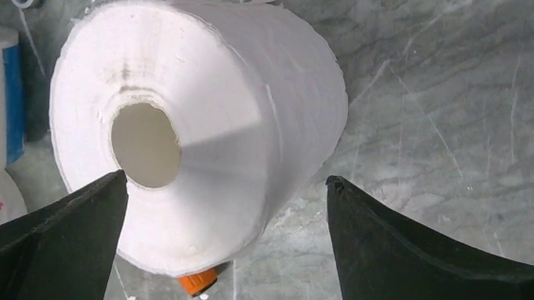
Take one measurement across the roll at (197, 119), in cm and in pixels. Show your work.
Physical size ≈ 10.4 cm
Endpoints: (191, 273), (203, 4)
Size in the image = √((203 − 191)² + (273 − 4)²) = 269 px
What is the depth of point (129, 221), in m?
0.175
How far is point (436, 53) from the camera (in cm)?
19.7
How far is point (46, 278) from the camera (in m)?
0.087
